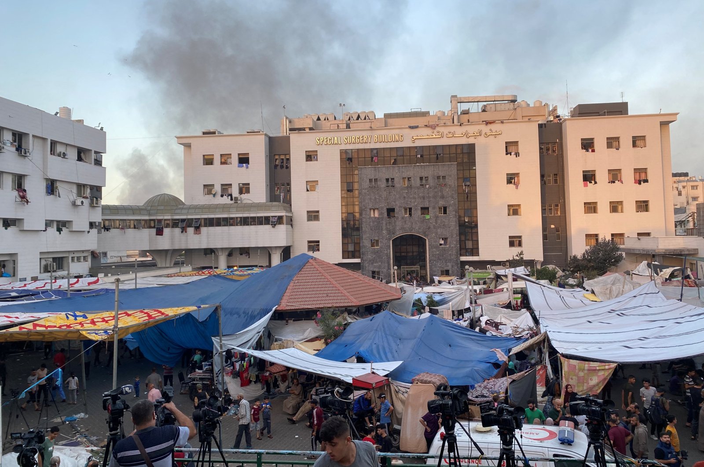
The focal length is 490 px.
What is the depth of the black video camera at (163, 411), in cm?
465.6
